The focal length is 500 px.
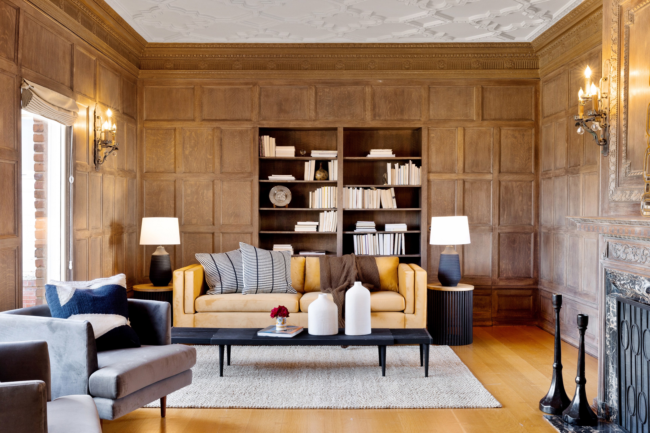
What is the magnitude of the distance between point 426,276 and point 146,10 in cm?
369

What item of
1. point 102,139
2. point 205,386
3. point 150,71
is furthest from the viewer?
point 150,71

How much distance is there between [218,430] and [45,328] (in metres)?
1.13

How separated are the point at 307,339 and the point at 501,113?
3.66 metres

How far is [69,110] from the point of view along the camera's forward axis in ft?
13.4

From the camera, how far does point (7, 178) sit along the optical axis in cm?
333

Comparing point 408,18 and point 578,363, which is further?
point 408,18

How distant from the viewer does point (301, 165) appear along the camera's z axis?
619cm

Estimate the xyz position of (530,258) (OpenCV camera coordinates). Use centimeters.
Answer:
(238, 48, 575)

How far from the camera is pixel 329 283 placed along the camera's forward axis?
5113 millimetres

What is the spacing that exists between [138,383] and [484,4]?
4216 millimetres

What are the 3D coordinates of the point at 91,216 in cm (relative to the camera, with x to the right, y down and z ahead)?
(-214, 0, 455)

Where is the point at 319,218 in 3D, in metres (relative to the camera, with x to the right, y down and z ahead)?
(-0.06, 0.02, 5.95)

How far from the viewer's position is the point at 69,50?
4160 mm

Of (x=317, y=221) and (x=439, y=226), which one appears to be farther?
(x=317, y=221)

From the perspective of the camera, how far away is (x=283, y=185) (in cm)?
612

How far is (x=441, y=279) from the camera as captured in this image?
5.12 metres

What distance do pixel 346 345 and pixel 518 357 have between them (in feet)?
5.76

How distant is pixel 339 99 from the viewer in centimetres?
577

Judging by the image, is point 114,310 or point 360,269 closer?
point 114,310

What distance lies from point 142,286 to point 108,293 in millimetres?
2162

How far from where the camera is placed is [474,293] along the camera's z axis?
5.79 metres

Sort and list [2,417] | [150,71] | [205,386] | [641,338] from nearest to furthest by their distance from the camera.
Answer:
[2,417], [641,338], [205,386], [150,71]
